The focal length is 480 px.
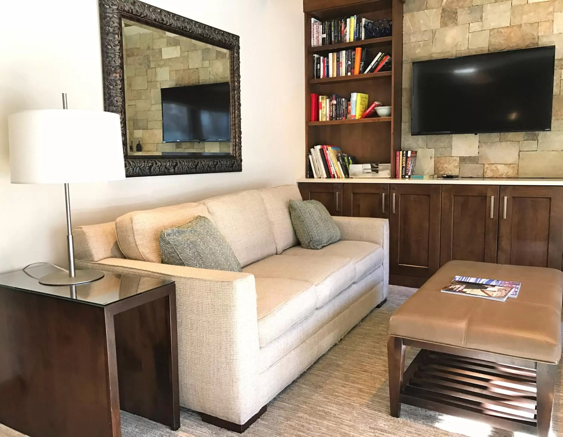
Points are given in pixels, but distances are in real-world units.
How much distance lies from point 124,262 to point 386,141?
287cm

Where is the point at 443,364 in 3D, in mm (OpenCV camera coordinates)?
(758, 683, 2229)

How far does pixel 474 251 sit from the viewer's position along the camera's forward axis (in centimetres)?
360

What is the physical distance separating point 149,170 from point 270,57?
1.63 m

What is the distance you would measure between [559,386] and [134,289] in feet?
6.25

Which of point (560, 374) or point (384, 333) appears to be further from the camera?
point (384, 333)

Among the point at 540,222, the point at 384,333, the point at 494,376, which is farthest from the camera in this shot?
the point at 540,222

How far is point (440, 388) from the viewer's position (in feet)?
6.51

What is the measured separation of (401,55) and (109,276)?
323cm

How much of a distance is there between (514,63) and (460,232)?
1.34 m

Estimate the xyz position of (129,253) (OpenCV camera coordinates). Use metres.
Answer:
(-0.68, 0.16, 2.13)

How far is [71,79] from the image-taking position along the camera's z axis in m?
2.27

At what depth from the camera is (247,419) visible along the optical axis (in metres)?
1.83

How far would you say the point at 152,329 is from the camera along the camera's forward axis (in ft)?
5.99

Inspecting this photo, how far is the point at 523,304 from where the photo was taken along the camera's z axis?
1.98m

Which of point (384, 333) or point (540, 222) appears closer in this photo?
point (384, 333)

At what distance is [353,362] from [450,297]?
64cm

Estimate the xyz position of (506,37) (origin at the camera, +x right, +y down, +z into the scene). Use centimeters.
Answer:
(177, -142, 373)

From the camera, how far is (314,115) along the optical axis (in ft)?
14.4

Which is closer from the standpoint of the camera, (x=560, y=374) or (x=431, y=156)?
(x=560, y=374)

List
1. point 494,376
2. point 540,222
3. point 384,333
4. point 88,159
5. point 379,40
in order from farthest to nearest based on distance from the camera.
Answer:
point 379,40 → point 540,222 → point 384,333 → point 494,376 → point 88,159

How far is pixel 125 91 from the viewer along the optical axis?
2541 mm

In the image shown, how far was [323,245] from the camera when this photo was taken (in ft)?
10.4
